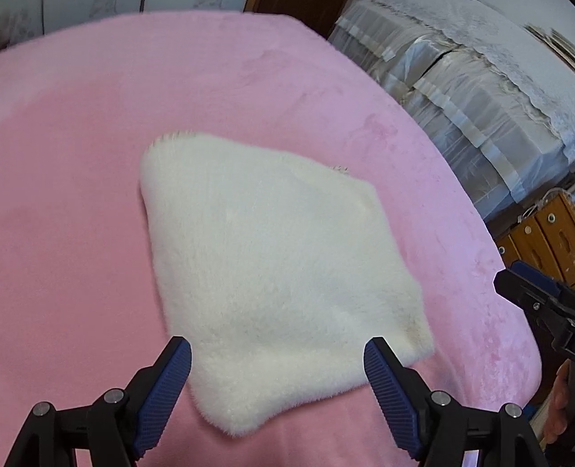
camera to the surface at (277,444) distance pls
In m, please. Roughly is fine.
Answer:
About 0.21 m from the camera.
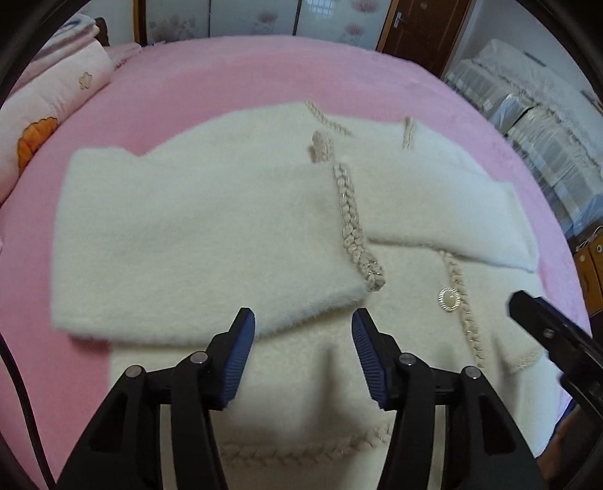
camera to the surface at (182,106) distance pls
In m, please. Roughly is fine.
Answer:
About 0.30 m from the camera.
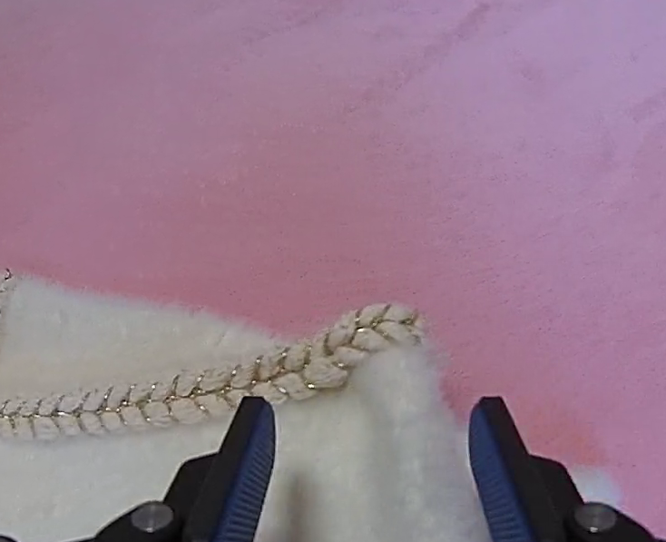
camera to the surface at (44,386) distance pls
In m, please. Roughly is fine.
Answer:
About 0.19 m from the camera.
